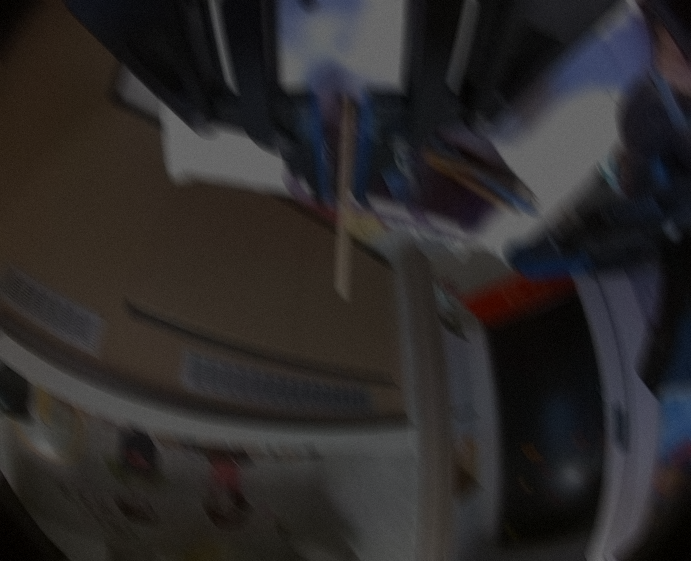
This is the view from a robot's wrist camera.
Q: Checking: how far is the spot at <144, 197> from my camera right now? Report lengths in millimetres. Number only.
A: 498
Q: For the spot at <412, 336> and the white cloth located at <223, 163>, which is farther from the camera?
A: spot at <412, 336>
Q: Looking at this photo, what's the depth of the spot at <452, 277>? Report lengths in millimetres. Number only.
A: 1479
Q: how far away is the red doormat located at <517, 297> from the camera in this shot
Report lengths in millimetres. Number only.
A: 1733
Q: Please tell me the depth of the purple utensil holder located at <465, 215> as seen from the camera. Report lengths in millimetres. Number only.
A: 242
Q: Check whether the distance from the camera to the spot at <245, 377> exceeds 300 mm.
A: yep
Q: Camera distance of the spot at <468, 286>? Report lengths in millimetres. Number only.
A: 1577
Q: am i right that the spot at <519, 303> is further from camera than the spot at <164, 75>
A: yep
